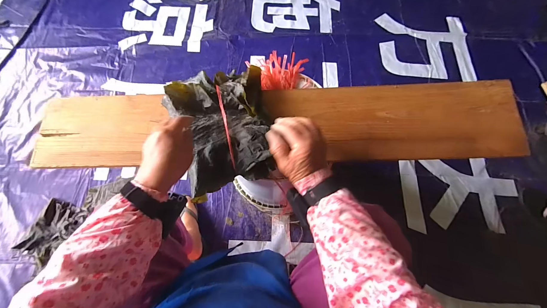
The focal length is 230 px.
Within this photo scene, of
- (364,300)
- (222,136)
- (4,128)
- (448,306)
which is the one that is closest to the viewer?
(364,300)

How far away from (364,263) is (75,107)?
605 millimetres

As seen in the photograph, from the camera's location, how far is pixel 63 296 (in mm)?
240

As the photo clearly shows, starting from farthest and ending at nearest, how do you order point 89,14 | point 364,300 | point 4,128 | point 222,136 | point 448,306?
point 89,14 → point 4,128 → point 448,306 → point 222,136 → point 364,300

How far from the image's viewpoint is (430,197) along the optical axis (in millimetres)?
852

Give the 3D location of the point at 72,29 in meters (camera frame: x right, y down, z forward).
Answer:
(-0.971, -0.600, 1.111)

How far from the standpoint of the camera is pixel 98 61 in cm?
105.1

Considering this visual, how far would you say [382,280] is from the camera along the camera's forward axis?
0.280 metres

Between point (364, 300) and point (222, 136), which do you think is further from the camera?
point (222, 136)

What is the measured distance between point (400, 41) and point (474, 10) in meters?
0.437

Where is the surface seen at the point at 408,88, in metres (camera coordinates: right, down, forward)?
(0.285, -0.139, 0.487)

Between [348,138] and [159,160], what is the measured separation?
0.338m

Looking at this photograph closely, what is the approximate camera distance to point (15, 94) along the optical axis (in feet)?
3.266

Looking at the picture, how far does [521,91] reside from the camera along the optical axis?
3.384 feet

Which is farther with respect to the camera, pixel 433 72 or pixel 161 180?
pixel 433 72

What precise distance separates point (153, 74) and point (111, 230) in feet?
3.102

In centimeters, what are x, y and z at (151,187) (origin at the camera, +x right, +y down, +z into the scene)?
(-16.3, 4.5, 30.8)

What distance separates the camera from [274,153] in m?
0.360

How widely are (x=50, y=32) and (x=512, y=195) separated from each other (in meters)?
2.097

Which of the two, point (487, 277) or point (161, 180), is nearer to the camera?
point (161, 180)

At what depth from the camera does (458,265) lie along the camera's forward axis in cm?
91.0

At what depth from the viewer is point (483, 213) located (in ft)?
2.790

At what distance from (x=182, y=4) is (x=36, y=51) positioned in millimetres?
697
